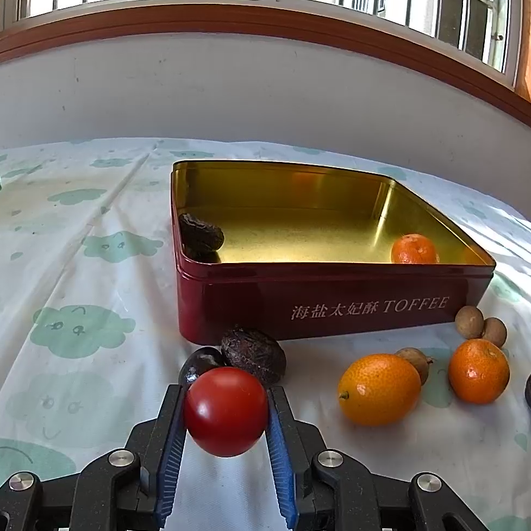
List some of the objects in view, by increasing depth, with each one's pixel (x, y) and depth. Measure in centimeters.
1. orange fruit: [378, 389]; 13.0 cm
2. orange fruit: [479, 371]; 14.4 cm
3. orange fruit: [412, 248]; 22.6 cm
4. red metal tin box: [305, 252]; 26.6 cm

